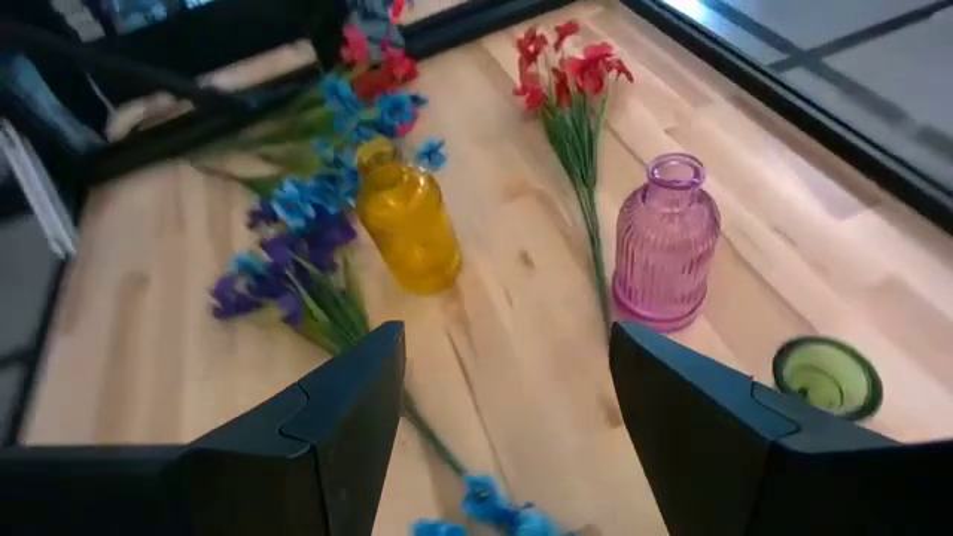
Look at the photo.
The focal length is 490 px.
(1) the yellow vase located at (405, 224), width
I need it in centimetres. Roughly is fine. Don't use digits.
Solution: Six centimetres
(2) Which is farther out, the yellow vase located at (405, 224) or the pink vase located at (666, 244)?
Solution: The yellow vase
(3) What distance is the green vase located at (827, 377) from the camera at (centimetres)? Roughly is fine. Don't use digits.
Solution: Nineteen centimetres
